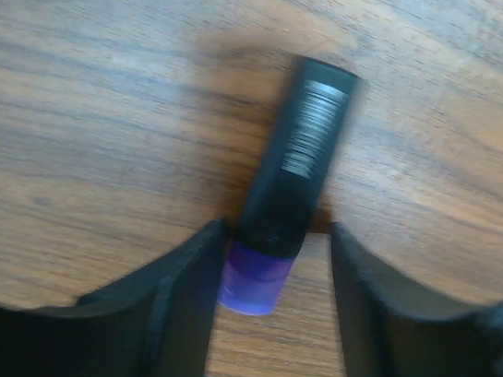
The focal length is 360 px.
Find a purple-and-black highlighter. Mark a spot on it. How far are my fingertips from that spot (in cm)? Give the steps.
Where the fingertips would meet: pixel (276, 230), depth ≈ 14.8 cm
Purple-and-black highlighter: pixel (281, 202), depth ≈ 13.1 cm
Ahead = object depth − fingertip depth = 13.1 − 14.8 = -1.7 cm
Right of the fingertips ≈ 0.3 cm
Down from the fingertips ≈ -1.3 cm
Distance = √(ahead² + right² + down²) = √((-1.7)² + 0.3² + (-1.3)²) = 2.2 cm
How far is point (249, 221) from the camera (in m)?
0.135
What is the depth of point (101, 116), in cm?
12.8
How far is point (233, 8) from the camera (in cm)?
11.7
